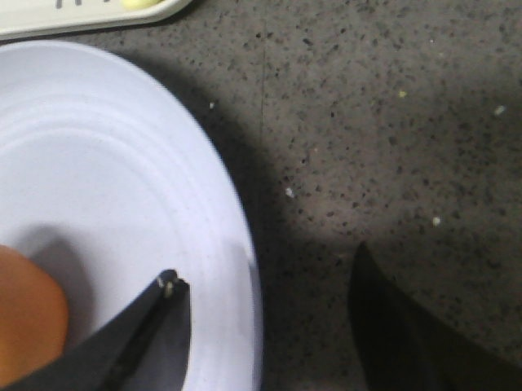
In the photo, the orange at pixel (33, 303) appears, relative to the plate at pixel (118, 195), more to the left.
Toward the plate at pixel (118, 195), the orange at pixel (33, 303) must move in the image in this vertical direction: up.
